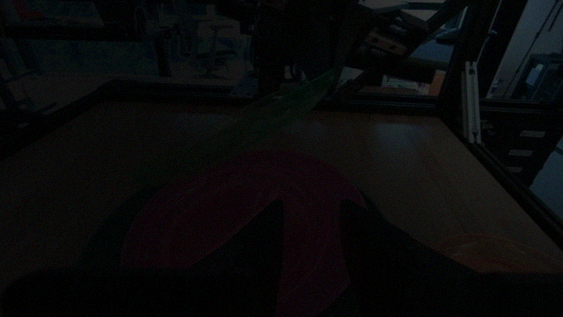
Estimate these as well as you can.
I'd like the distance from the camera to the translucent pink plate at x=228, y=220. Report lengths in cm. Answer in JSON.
{"result_cm": 26.3}
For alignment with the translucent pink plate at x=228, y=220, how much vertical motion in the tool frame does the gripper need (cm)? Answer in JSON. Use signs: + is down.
{"down_cm": 8.6}
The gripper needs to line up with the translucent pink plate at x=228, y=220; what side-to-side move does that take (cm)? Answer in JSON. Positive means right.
{"right_cm": -6.1}
